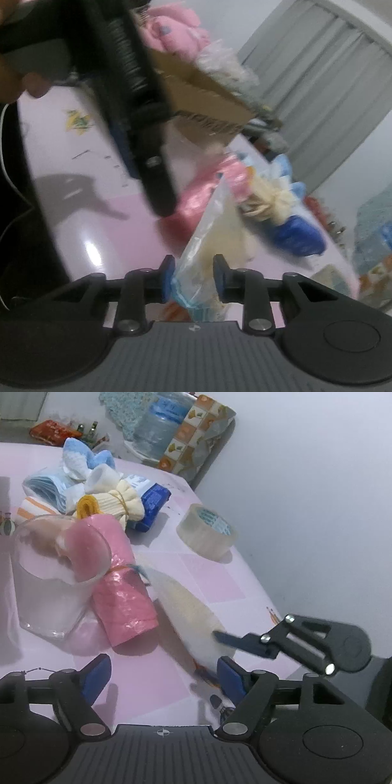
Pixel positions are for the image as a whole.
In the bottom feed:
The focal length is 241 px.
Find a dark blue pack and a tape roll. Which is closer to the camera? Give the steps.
Dark blue pack: pixel (152, 502), depth ≈ 31.5 cm
Tape roll: pixel (205, 531), depth ≈ 36.4 cm
Compare the depths: 31.5 < 36.4
Answer: dark blue pack
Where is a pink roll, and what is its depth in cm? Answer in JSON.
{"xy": [122, 597], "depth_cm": 19.9}
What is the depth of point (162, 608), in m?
0.275
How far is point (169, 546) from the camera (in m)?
0.365
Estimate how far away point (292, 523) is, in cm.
76.1
